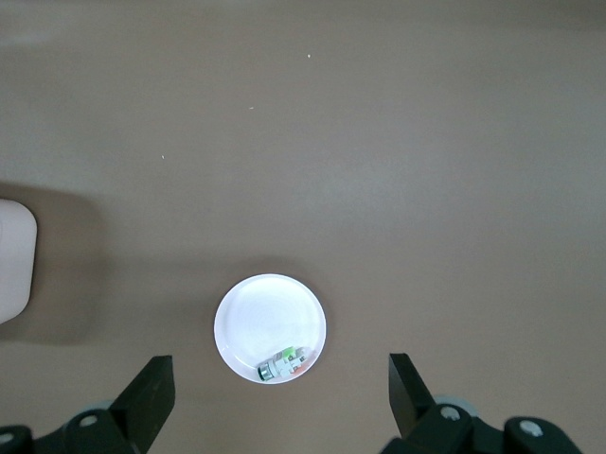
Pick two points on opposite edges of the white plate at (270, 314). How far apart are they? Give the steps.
True size ≈ 18.4 cm
Edges: (214, 329), (325, 329)
Size in the image = 325 - 214 = 111 px
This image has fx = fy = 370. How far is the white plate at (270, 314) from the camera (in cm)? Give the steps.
Depth = focal length · true size / size in the image = 370 · 18.4 / 111 = 61.3 cm
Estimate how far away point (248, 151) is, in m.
0.61
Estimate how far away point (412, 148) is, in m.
0.62
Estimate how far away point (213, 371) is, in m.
0.62
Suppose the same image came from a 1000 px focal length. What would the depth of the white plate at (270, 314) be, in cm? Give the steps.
Depth = focal length · true size / size in the image = 1000 · 18.4 / 111 = 165.8 cm
